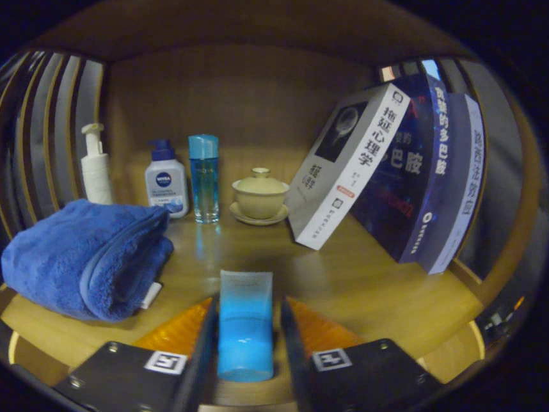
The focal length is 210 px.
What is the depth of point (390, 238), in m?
0.225
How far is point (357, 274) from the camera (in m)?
0.190
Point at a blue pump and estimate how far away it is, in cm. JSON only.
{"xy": [166, 182], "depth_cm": 28.7}
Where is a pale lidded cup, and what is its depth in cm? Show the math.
Pixel: (259, 195)
Edges: (234, 192), (285, 197)
Apparent size = √((285 − 234)² + (197 − 192)²) = 51 px
Real size ≈ 7.0 cm
Distance from the camera = focal length × real size / apparent size = 210 × 7.0 / 51 = 28.8 cm
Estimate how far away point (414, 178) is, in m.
0.176
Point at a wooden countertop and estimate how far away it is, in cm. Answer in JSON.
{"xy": [347, 284], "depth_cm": 17.8}
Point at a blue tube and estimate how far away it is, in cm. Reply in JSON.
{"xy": [245, 326], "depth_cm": 10.5}
